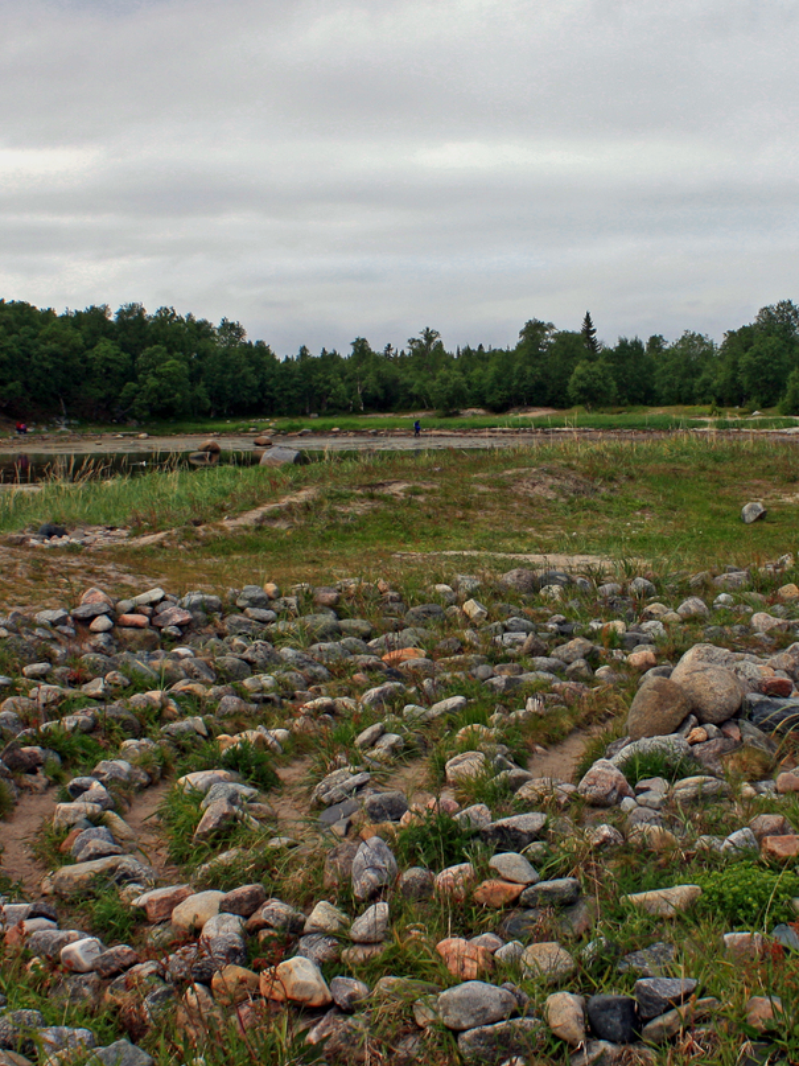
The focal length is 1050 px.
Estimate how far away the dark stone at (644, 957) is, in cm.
455.1
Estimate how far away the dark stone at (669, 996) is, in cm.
421.5
